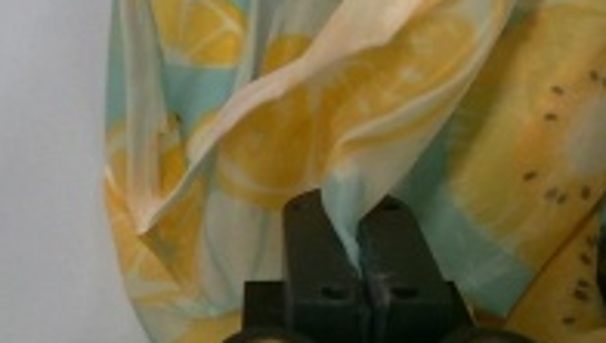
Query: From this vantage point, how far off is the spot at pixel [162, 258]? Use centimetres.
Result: 10.9 centimetres
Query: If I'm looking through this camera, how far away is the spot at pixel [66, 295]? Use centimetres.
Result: 13.4 centimetres
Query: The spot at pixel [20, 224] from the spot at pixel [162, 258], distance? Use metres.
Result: 0.048 metres
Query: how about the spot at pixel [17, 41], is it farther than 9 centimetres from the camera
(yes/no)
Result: yes
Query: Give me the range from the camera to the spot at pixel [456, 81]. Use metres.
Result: 0.093 metres
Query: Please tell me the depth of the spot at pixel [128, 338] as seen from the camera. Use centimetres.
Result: 13.0 centimetres
